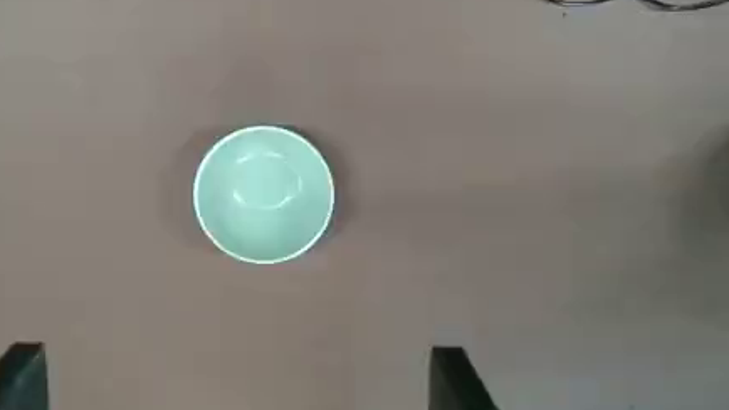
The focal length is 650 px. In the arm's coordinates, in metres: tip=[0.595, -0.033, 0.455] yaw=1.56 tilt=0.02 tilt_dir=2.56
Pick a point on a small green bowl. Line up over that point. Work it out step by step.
Small green bowl: pixel (264, 182)
Going straight down, the gripper lands at: (269, 149)
Gap right in the image ≈ -0.005 m
Gap up in the image ≈ -0.031 m
Image right, in the arm's axes = (cos(yaw), sin(yaw)) = (cos(1.56), sin(1.56)) = (0.011, 1.000)
Image up, in the arm's axes = (-sin(yaw), cos(yaw)) = (-1.000, 0.011)
Move = gap right · image right + gap up · image up = -0.005 · (0.011, 1.000) + (-0.031) · (-1.000, 0.011) = (0.031, -0.005) m
Goal = tip + move = (0.595, -0.033) + (0.031, -0.005) = (0.626, -0.038) m
Length of the move = √(0.031² + (-0.005)²) = 0.031 m
Lined up before the move (within 0.02 m)? 0.031 ≥ 0.02, so no
